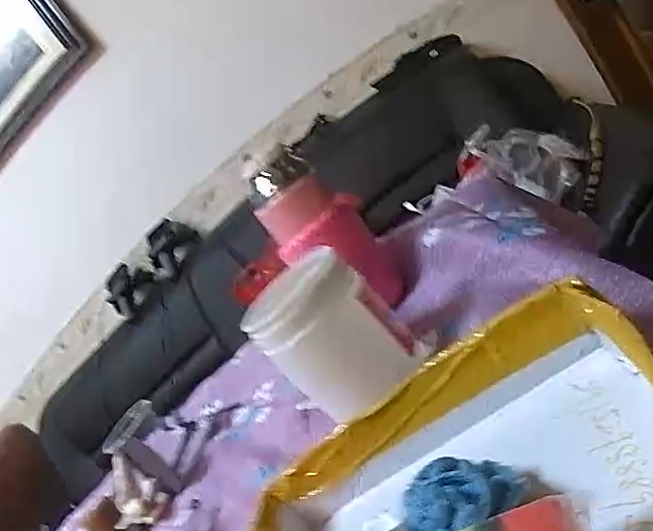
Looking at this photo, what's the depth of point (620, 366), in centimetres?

25.5

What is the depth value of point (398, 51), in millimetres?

1683

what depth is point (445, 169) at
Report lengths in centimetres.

150.3

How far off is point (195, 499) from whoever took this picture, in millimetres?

529

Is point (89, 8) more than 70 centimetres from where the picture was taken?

yes

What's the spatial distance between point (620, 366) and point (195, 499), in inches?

16.6

